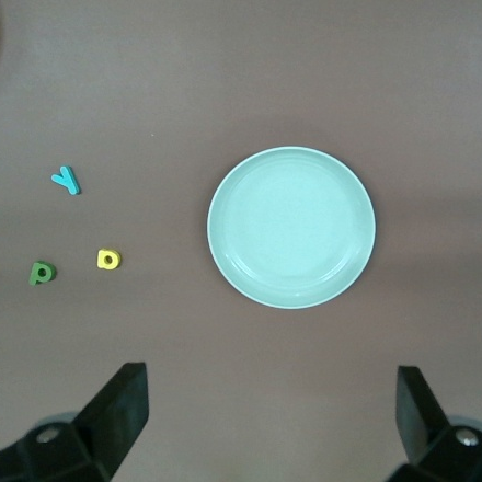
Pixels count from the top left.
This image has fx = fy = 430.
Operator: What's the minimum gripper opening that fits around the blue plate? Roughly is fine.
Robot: 20 cm
